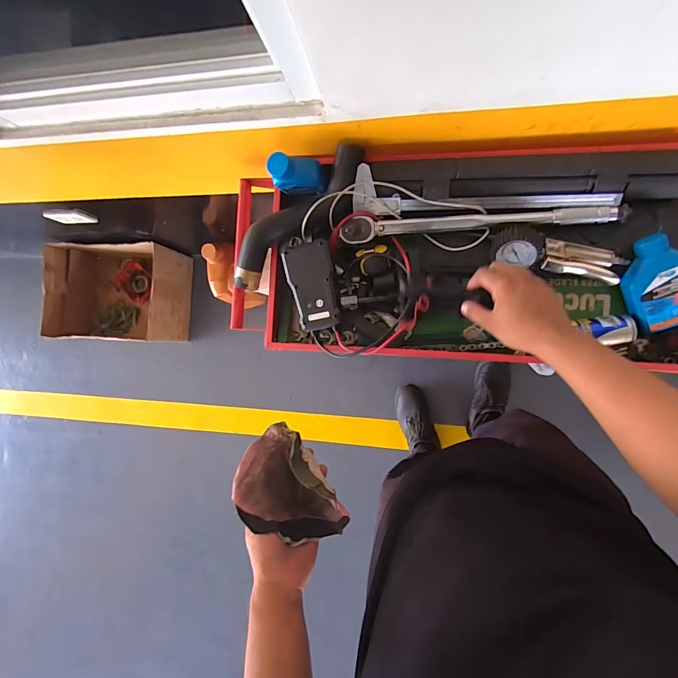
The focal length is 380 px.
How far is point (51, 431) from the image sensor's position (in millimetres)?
1628

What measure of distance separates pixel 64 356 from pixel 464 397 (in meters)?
1.650

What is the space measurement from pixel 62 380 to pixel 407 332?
5.320 ft

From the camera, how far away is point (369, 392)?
1485 millimetres

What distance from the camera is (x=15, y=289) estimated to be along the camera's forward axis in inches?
64.09

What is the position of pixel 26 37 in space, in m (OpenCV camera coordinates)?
(-0.665, -0.641, 0.813)

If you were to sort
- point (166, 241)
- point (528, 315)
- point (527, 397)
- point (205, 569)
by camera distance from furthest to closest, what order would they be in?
point (205, 569), point (166, 241), point (527, 397), point (528, 315)

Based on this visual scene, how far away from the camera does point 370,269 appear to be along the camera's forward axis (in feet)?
2.140

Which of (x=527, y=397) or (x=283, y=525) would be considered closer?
(x=283, y=525)

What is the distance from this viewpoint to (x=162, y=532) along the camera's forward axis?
165.5 centimetres

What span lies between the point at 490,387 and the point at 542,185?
0.794m

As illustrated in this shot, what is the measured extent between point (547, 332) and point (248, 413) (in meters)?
1.249

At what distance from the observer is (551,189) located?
0.591 m

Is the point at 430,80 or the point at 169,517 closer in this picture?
the point at 430,80

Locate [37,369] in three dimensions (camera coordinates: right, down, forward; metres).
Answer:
(-1.294, 0.129, 1.639)

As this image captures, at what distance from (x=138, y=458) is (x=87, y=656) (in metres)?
0.967

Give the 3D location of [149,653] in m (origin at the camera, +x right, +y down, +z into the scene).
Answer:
(-0.813, 1.349, 1.640)

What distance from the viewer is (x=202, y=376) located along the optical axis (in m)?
1.627

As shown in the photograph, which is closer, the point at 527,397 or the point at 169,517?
the point at 527,397

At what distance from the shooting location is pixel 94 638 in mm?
1708

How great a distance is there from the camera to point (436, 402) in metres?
1.387

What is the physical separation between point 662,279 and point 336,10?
567 mm

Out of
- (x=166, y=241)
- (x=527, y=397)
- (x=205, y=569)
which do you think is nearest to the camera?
(x=527, y=397)
